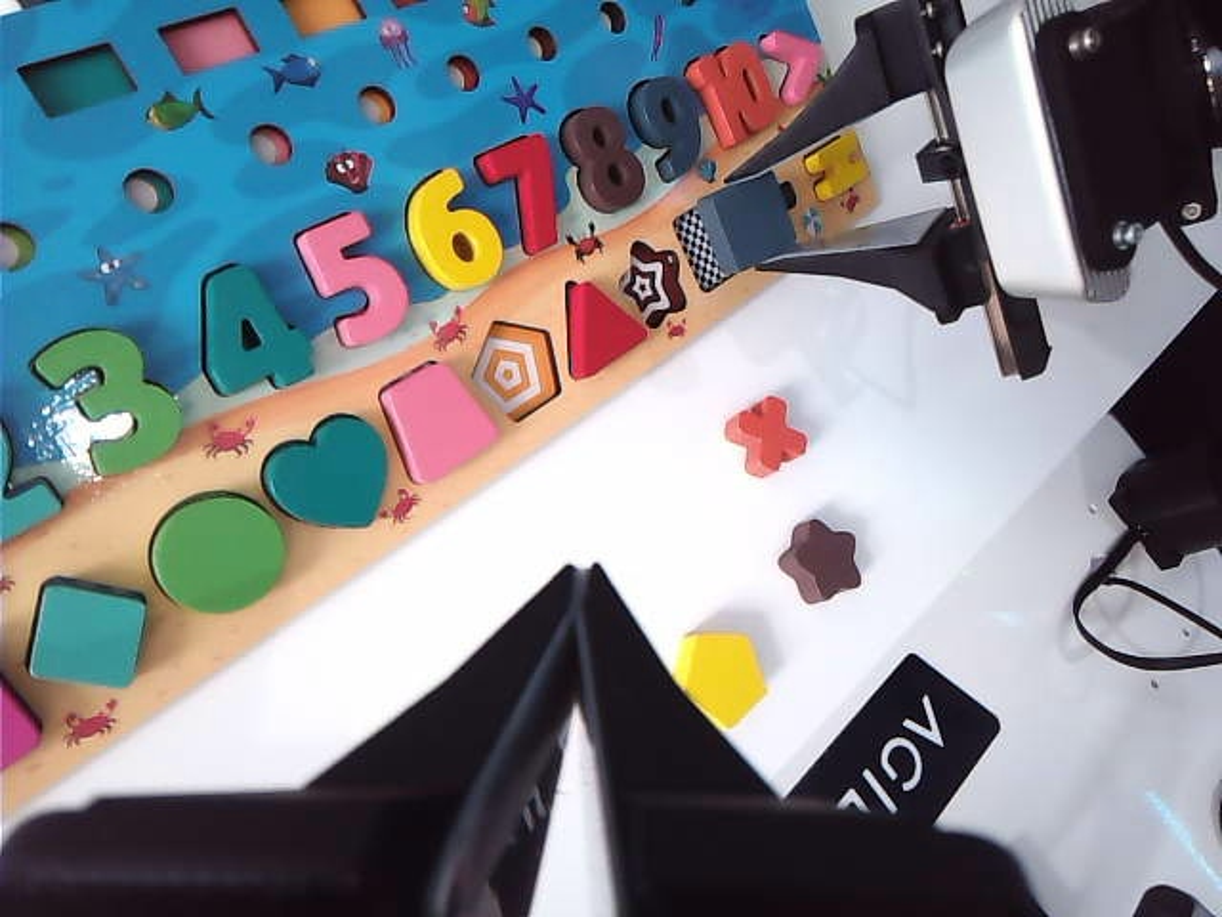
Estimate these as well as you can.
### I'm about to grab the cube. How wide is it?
3.5 cm

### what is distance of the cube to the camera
34.0 cm

